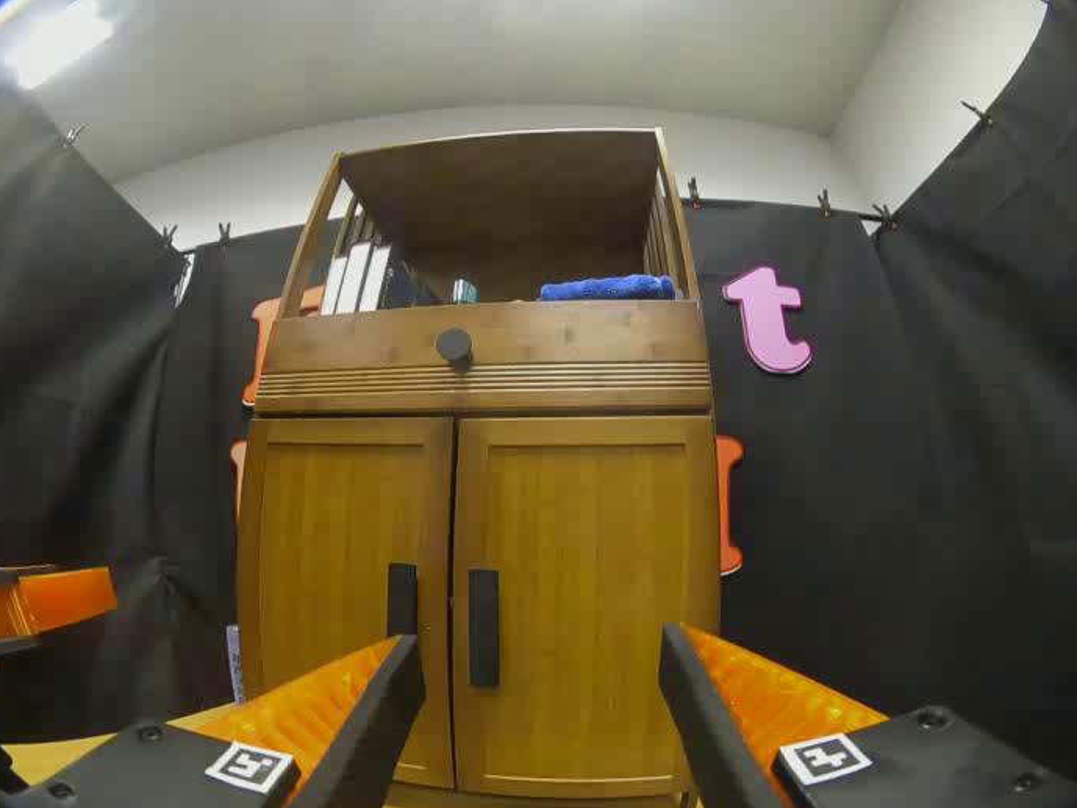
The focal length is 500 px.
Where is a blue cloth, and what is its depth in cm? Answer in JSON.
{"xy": [636, 286], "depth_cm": 62.5}
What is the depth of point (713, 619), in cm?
45.6
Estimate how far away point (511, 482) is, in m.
0.53
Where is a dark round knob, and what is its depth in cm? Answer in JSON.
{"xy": [457, 344], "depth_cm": 54.9}
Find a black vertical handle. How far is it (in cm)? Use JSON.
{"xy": [485, 638], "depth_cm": 45.9}
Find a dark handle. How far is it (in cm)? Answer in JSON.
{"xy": [400, 579], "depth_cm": 47.8}
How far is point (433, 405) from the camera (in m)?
0.57
